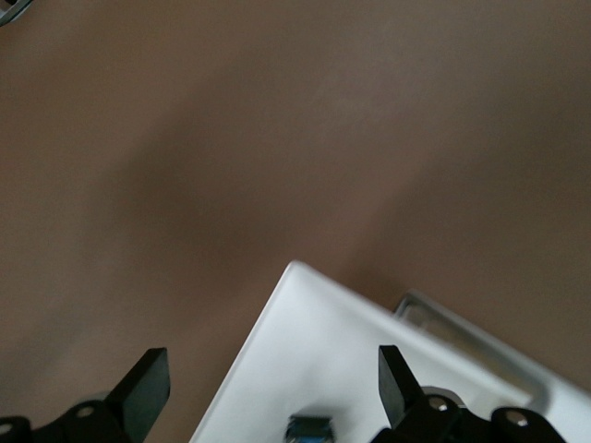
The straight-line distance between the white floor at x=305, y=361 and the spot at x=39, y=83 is 50.6cm.
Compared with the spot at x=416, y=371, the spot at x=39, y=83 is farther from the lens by 21.0cm.
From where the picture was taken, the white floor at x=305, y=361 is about 27.3cm away.
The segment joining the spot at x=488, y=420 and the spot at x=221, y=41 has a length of 50.4cm.
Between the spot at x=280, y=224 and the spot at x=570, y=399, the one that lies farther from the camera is the spot at x=280, y=224.
